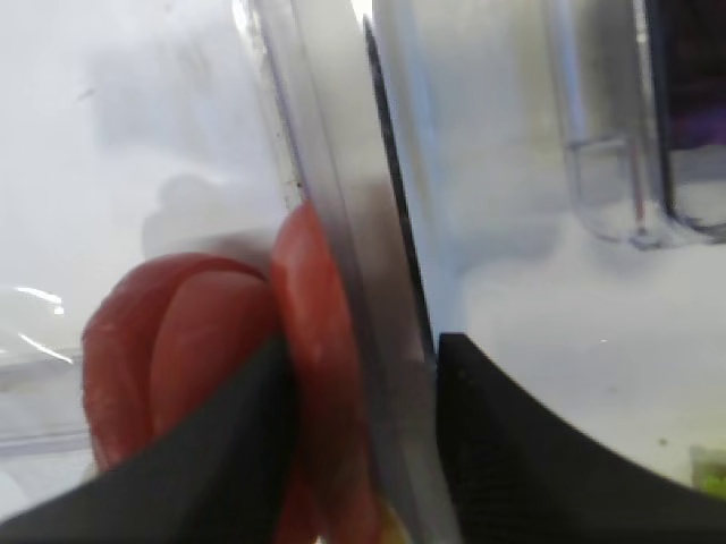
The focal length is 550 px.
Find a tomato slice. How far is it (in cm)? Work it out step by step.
Pixel: (306, 280)
Edges: (299, 380), (358, 370)
Size in pixels = √((358 - 299)² + (380 - 370)²) = 60 px
Physical size ≈ 1.2 cm
Depth = focal length · physical size / size in pixels = 550 · 1.2 / 60 = 11.0 cm
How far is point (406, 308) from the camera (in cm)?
16.4
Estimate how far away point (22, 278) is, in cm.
17.7
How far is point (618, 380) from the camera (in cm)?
16.2
